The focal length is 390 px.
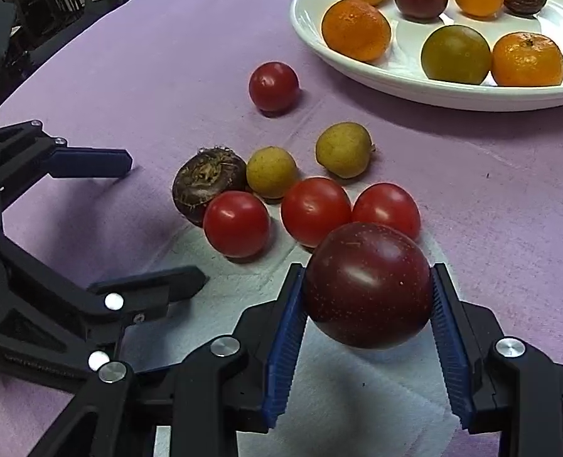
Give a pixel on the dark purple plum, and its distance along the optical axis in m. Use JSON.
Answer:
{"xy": [367, 294], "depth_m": 0.101}

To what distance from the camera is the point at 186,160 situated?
0.747 ft

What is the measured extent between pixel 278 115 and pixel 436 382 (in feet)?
0.56

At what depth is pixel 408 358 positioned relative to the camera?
13.3cm

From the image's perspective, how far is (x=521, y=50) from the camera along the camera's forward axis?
0.504 ft

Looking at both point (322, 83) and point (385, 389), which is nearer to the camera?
point (385, 389)

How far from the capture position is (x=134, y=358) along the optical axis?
16.3 cm

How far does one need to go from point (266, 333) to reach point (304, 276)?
1.20 inches

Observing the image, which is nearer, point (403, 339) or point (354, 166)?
point (403, 339)

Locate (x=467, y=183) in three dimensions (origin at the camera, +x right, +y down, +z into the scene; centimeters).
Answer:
(8.7, -2.0, 16.5)

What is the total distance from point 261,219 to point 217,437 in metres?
0.11

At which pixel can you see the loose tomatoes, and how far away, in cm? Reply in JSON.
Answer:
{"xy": [316, 210], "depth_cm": 15.5}

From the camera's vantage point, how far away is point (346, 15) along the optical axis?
202 mm

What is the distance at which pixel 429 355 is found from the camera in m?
0.13

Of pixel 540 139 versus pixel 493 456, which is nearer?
pixel 493 456

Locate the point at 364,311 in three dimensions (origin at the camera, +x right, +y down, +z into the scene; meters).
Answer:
(0.022, 0.023, 0.102)

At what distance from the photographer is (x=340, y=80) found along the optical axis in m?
0.23

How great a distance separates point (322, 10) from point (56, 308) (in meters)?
0.27

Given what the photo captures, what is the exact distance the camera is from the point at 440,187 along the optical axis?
16.9 cm
